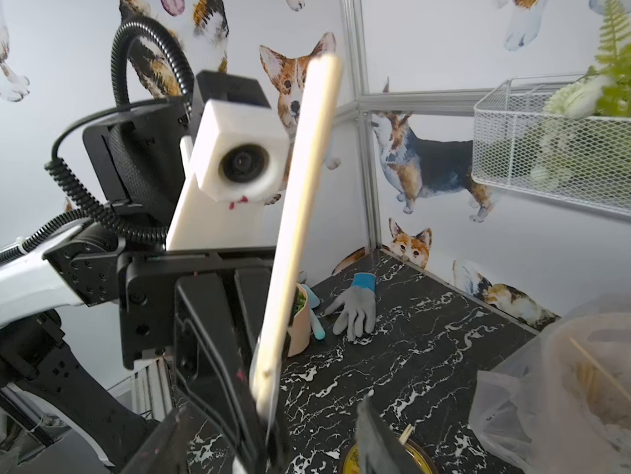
How far off is pixel x=603, y=89 from whoever took this picture? Round it.
=> 15in.
hey which is further back, pixel x=585, y=161 or pixel x=381, y=96
=> Pixel x=381, y=96.
In terms of distance to the camera, which is greater: pixel x=534, y=46 or pixel x=559, y=434?
=> Pixel x=534, y=46.
How far does pixel x=21, y=43 lie from the point of view of this shot? Round it.
=> 18in.
How far off is pixel x=372, y=222 from whoever took this picture? Round it.
=> 40in.
